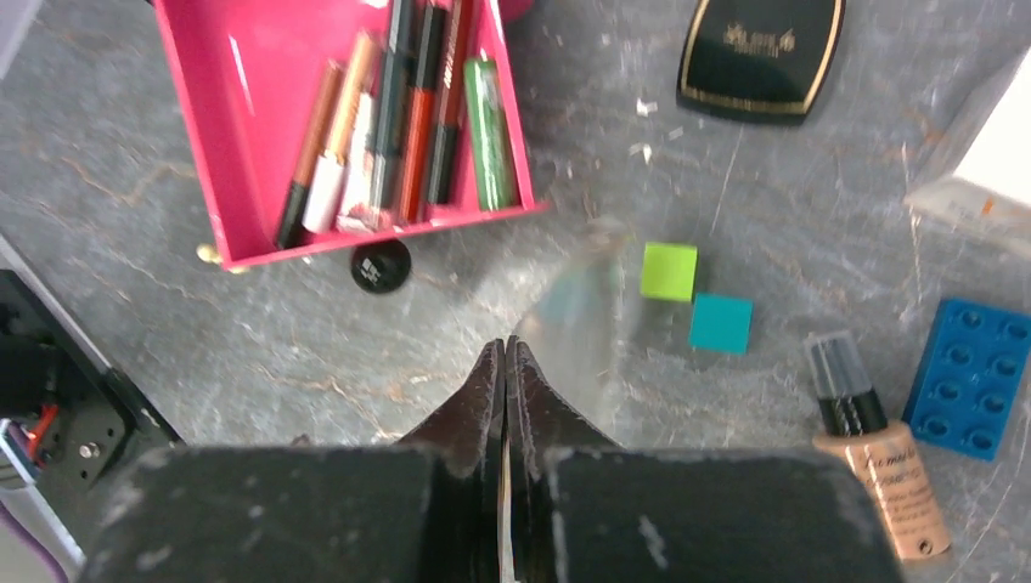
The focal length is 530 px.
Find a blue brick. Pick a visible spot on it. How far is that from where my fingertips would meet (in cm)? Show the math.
Where the fingertips would meet: at (507, 352), depth ~ 15.0 cm
Blue brick: at (974, 377), depth ~ 22.0 cm
Forward = object depth - fingertip depth = 22.0 - 15.0 = 7.0 cm
Right of the fingertips ~ 19.7 cm
Down from the fingertips ~ 1.9 cm
Distance = sqrt(forward**2 + right**2 + down**2) = sqrt(7.0**2 + 19.7**2 + 1.9**2) = 21.0 cm
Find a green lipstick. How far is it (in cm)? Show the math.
Location: (489, 122)
Edges: (478, 58), (498, 209)
Size in pixels = sqrt((498 - 478)**2 + (209 - 58)**2) = 152 px
Actual size ~ 6.8 cm
Distance from the camera = focal length * actual size / size in pixels = 530 * 6.8 / 152 = 23.7 cm
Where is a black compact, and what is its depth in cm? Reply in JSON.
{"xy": [759, 43], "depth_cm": 24.7}
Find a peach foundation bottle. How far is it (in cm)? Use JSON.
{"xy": [883, 468], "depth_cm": 20.7}
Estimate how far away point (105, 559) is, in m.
0.031
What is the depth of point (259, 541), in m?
0.031
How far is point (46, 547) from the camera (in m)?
0.394
